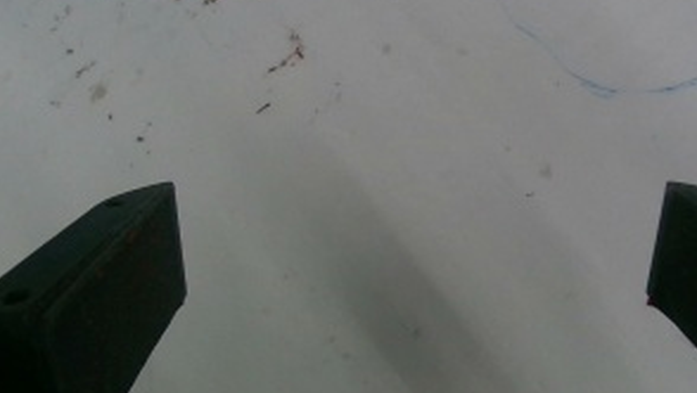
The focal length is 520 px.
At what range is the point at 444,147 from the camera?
148 millimetres

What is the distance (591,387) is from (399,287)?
0.182 ft

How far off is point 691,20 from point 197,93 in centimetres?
14.9

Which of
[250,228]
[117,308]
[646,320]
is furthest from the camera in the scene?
[250,228]

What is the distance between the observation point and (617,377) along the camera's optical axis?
13.2 centimetres

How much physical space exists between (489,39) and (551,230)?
0.193 ft

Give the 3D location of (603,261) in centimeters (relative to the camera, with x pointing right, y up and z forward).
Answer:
(6.8, -1.7, 13.6)

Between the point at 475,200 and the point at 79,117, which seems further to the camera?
the point at 79,117

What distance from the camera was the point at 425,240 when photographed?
14.5cm

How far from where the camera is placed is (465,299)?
0.141 m

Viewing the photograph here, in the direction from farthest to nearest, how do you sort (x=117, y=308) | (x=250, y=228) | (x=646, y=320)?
(x=250, y=228), (x=646, y=320), (x=117, y=308)

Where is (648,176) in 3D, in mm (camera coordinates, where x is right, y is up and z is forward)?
(82, 5, 137)

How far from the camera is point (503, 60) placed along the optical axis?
148mm

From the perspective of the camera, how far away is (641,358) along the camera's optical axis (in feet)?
0.430

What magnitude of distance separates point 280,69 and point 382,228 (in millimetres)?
59

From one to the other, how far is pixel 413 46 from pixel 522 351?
9.2 cm

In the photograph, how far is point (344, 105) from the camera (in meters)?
0.155

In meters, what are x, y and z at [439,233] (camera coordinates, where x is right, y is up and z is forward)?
(0.026, -0.010, 0.145)

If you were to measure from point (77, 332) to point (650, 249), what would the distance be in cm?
13.4

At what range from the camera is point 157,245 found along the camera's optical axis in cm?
8.8

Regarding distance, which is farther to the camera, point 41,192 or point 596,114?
point 41,192

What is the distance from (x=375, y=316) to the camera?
14.5cm
